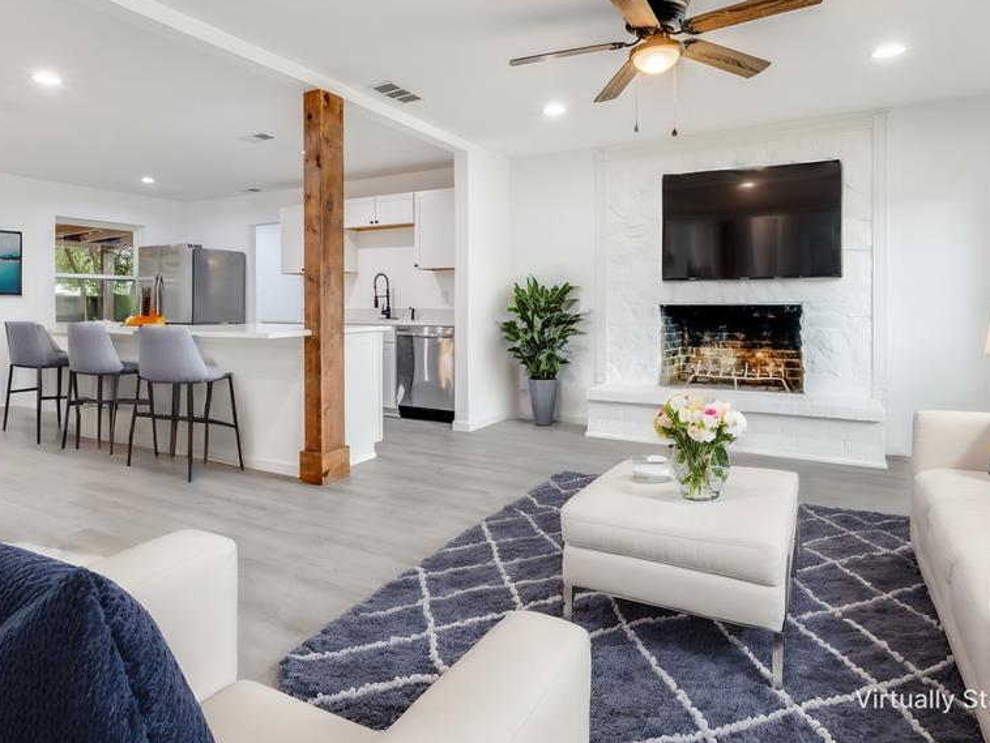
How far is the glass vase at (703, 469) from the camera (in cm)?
233.0
